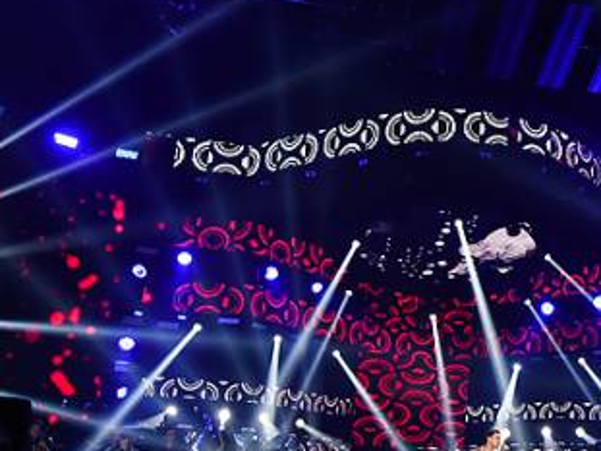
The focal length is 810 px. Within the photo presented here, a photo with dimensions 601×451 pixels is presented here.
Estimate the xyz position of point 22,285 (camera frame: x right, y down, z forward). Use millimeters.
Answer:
(-4026, 824, 12739)

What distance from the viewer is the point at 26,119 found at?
470 inches

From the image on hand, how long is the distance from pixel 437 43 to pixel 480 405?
27.8 feet

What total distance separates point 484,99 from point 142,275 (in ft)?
21.5

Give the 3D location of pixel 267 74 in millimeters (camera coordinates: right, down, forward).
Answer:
(-484, -2414, 12832)

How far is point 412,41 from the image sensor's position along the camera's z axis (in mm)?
10493

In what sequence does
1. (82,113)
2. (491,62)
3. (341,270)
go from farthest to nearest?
(341,270)
(82,113)
(491,62)

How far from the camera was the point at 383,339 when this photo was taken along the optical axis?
51.8 feet

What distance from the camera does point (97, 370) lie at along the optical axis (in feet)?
44.4

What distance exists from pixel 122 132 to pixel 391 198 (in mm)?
4519

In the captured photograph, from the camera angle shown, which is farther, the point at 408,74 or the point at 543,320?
the point at 543,320

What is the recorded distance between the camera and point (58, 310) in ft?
43.7

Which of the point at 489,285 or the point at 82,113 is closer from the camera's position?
the point at 82,113

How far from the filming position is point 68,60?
37.9 feet

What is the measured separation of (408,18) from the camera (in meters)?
9.92

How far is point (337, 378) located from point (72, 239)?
17.9 feet

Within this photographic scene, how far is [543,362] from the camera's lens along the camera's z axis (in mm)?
16181

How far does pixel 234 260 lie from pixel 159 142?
274cm

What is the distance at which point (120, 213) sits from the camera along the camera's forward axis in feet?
46.1

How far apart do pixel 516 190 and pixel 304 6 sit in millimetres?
5196

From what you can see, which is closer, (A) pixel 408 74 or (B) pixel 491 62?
(B) pixel 491 62

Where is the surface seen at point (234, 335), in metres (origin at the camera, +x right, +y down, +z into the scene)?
(-1.10, 1.93, 15.11)

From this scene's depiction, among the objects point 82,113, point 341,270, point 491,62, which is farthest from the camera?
point 341,270
